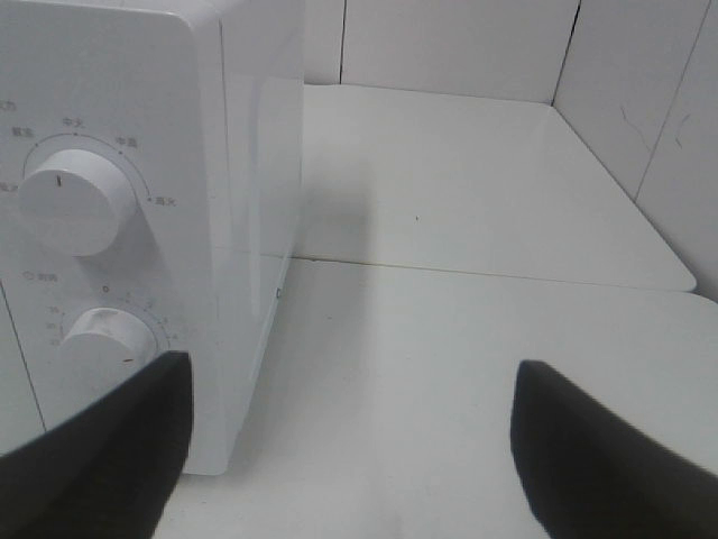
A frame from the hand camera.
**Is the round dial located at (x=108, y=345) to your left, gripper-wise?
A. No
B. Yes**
B

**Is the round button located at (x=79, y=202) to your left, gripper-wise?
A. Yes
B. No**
A

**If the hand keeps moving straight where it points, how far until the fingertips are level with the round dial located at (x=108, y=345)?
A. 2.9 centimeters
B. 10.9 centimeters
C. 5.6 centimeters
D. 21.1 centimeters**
B

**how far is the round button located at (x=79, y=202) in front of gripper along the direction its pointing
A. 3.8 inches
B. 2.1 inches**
A

